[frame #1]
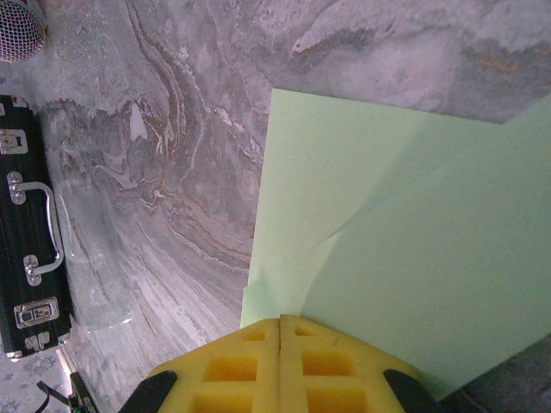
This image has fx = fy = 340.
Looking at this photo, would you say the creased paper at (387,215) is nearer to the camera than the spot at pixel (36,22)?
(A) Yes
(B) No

A

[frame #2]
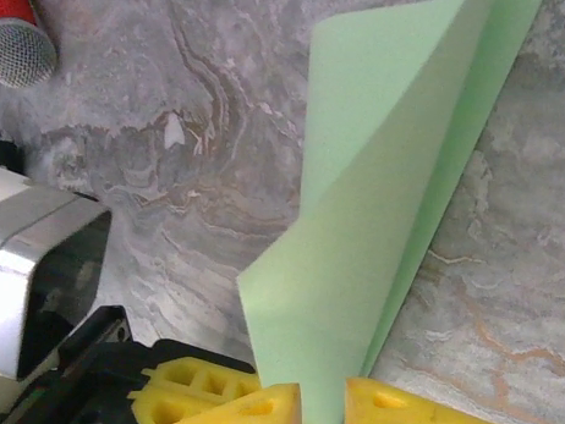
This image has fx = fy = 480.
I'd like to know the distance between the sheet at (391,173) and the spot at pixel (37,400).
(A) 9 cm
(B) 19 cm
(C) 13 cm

C

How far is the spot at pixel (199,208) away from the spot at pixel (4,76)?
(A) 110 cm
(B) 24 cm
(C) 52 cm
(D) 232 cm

B

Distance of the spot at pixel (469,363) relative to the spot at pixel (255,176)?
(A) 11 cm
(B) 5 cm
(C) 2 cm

A

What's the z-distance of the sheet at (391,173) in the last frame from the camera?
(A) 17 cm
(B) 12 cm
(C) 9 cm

B

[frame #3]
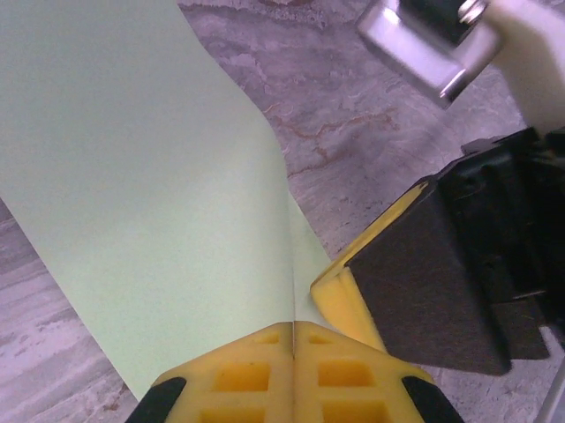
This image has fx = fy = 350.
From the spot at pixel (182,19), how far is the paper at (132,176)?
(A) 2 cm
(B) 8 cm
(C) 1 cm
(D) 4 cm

B

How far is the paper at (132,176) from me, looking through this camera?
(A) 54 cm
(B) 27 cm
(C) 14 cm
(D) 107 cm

C

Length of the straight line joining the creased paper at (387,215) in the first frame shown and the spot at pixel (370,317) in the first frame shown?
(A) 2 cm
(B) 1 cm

A

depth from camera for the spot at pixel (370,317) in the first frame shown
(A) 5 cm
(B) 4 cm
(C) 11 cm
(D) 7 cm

D

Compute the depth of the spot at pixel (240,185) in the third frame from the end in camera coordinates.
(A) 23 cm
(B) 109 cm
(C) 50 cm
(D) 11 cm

D

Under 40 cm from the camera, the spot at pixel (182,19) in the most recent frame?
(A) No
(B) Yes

B

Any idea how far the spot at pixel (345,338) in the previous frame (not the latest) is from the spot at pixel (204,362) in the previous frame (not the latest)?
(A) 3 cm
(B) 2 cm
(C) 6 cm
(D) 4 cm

C

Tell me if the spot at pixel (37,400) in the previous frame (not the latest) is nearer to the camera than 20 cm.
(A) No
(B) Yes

B

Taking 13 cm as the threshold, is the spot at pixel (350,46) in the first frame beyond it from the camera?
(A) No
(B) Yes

A

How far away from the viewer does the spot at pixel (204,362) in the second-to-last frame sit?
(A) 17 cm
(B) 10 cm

A

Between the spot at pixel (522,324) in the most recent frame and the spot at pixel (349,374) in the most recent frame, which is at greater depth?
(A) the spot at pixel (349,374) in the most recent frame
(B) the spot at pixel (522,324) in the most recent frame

B

